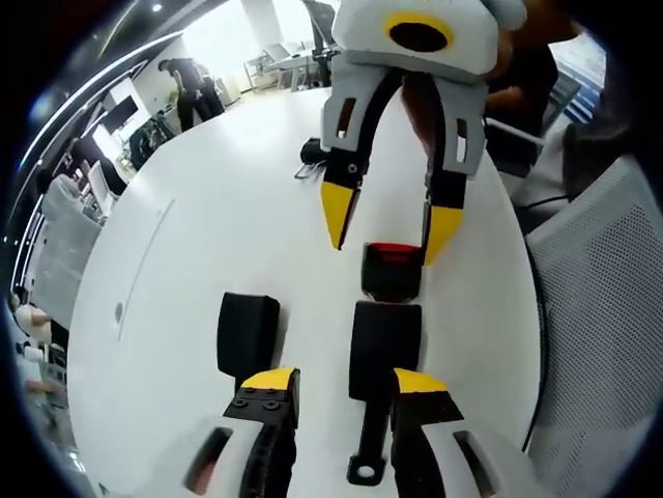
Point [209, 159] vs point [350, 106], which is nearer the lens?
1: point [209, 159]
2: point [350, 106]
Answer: 2: point [350, 106]
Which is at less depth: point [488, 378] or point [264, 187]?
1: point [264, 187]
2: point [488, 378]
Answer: 2: point [488, 378]
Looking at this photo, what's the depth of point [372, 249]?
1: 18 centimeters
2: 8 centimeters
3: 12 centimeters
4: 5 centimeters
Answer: 1: 18 centimeters
